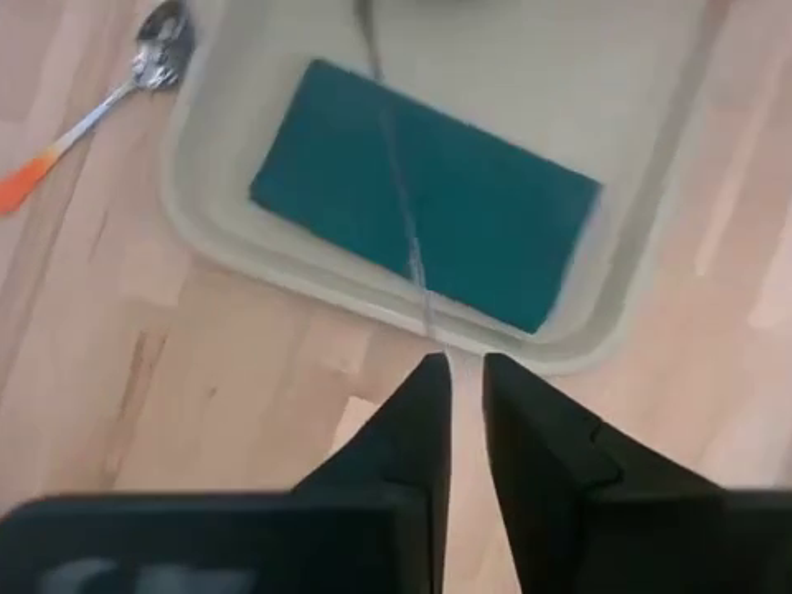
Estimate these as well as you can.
What's the biggest dimension of the dark green napkin at (502, 205) (cm)? Reply in plain English. That's around 23 centimetres.
Do you know how wide the dark green napkin at (502, 205) is (cm)? Reply in plain English. It's about 12 centimetres across.
How far is the spoon at (164, 33) to the dark green napkin at (502, 205) (cm)? Reply in plain English. I'd say 27 centimetres.
